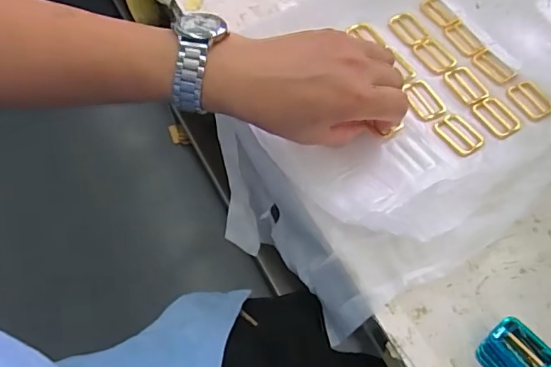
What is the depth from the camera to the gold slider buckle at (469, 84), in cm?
48.0
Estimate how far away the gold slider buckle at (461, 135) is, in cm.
45.3
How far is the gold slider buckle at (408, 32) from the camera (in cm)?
51.0
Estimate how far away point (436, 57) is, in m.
0.49
